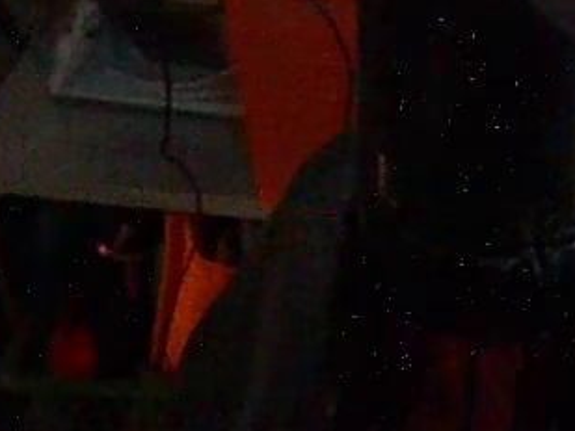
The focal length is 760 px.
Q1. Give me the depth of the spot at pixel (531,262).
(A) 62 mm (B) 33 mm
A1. (A) 62 mm

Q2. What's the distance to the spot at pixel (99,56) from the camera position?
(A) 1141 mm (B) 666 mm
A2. (B) 666 mm

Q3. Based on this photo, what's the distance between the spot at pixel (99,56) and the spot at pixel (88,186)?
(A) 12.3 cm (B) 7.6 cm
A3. (A) 12.3 cm

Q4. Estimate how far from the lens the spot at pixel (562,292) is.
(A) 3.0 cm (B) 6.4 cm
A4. (B) 6.4 cm

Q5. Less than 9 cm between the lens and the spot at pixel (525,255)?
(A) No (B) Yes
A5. (B) Yes

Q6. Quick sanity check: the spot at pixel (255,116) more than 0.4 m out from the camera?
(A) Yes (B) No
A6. (A) Yes

